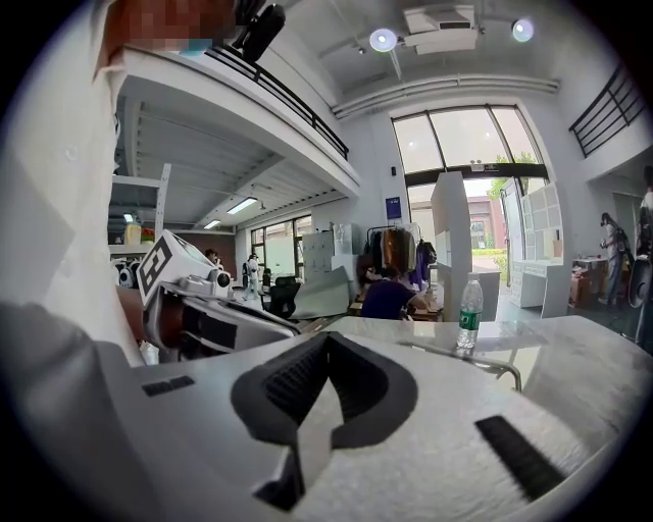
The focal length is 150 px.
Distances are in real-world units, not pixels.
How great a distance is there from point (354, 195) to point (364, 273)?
180.4 centimetres

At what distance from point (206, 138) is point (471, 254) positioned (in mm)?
3528

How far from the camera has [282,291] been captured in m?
2.305

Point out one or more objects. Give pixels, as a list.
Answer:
- bottle [468,317]

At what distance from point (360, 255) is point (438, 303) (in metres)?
1.659

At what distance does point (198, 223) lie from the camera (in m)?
4.144

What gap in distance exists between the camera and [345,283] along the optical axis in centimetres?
298.1

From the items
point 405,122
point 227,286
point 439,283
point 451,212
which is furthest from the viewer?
point 405,122

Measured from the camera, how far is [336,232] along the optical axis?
3.294 meters

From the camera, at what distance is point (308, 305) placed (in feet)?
10.120

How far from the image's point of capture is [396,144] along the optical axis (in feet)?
9.511

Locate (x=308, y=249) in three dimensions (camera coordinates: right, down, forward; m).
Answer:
(-0.490, -0.131, 3.657)

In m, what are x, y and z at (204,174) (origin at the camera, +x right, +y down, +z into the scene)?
(-2.282, -1.467, 2.165)

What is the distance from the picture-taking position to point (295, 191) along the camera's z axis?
11.657 ft

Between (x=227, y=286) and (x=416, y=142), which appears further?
(x=416, y=142)

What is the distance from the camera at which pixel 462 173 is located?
2.442 m

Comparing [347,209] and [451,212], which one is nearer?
[451,212]

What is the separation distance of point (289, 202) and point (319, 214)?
104.7cm
